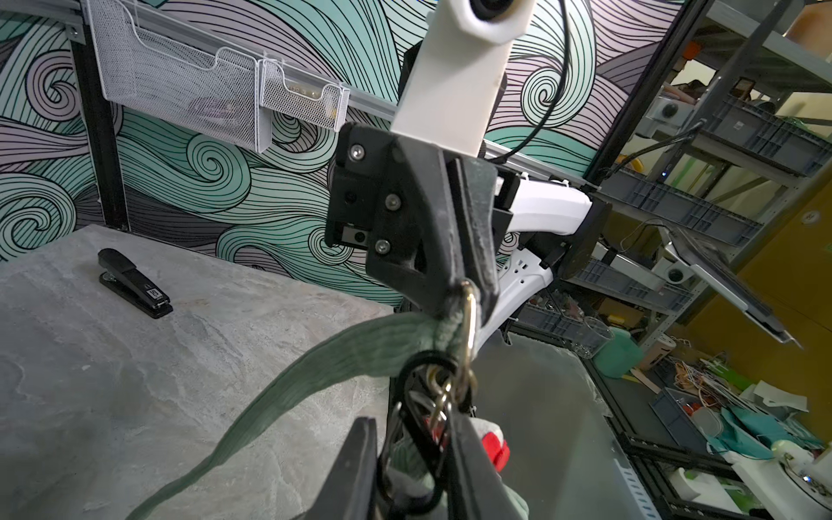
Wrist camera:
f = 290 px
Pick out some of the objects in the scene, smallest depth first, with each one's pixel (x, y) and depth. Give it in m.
1. black stapler: [121, 276]; 0.512 m
2. white mesh basket: [287, 89]; 0.512 m
3. white mesh basket: [217, 96]; 0.521 m

